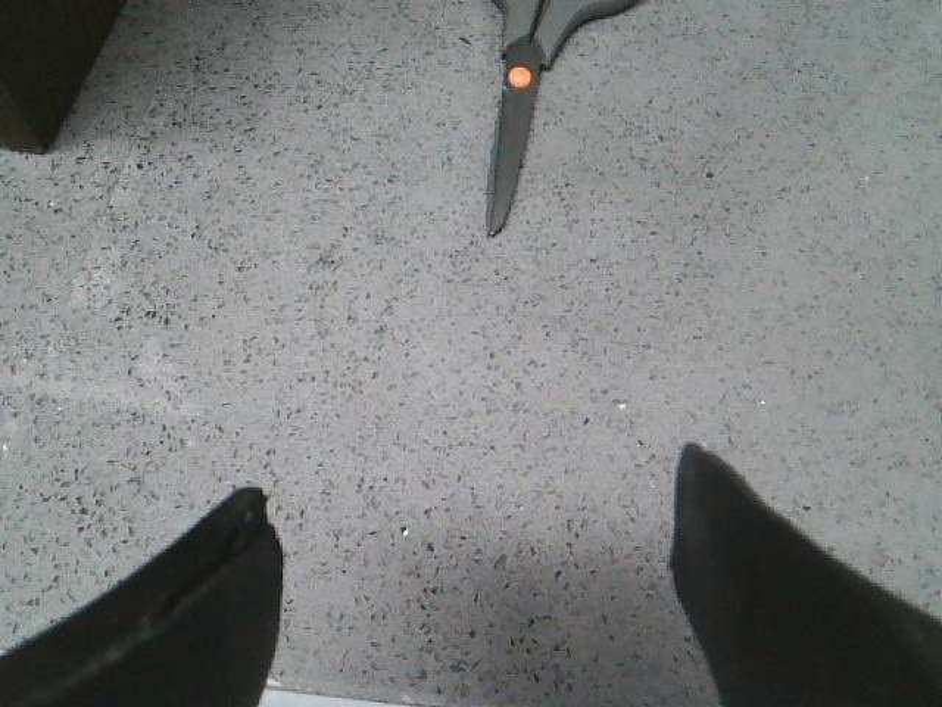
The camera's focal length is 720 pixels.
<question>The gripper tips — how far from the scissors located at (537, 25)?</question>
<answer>approximately 282 mm</answer>
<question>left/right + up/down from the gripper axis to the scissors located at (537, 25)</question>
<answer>28 mm to the right and 87 mm up</answer>
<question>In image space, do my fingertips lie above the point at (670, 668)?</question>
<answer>yes</answer>
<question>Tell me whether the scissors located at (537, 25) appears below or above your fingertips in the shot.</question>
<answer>above</answer>
